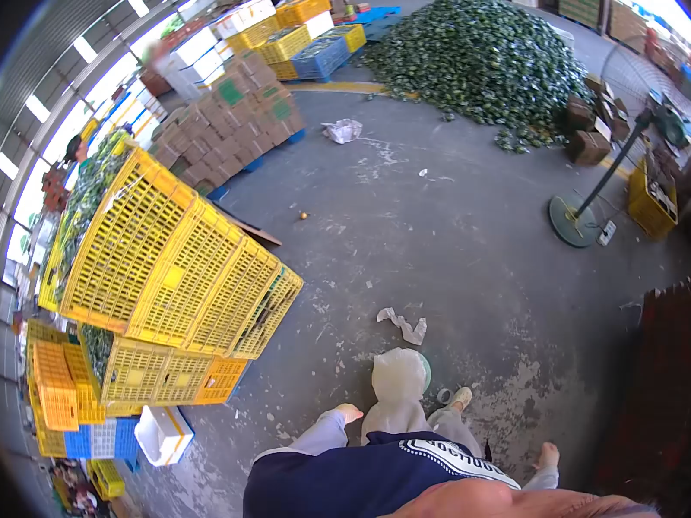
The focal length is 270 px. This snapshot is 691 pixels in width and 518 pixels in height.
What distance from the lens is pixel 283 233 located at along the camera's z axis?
1.93m

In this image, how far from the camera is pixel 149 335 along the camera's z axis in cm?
77.0

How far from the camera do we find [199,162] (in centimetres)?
189.4

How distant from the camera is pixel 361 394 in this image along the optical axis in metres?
1.36

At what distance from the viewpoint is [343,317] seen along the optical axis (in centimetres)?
154.3

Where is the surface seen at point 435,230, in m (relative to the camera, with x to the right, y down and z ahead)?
(0.554, -0.178, 1.573)

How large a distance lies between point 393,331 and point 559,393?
1100 millimetres

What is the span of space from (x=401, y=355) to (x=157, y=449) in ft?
6.28

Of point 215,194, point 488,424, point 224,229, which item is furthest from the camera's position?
point 215,194

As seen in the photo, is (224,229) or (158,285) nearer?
(158,285)

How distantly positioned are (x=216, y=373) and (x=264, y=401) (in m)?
0.39

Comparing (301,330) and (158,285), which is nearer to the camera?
(158,285)

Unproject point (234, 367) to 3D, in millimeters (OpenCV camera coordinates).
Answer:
(-665, 633, 1381)

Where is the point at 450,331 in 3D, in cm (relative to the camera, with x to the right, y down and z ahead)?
(57.7, 40.2, 134.6)

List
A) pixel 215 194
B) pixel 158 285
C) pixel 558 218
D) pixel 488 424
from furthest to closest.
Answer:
1. pixel 215 194
2. pixel 558 218
3. pixel 488 424
4. pixel 158 285

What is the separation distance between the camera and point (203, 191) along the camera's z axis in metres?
2.18

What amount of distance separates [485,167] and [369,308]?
50.51 inches

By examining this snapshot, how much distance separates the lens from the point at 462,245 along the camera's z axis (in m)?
1.48

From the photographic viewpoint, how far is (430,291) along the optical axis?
146.1cm

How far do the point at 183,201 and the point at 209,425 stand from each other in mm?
1677

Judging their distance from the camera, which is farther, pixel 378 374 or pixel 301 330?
pixel 301 330

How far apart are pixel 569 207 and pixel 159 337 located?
240.4 centimetres

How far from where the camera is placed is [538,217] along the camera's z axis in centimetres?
138.1
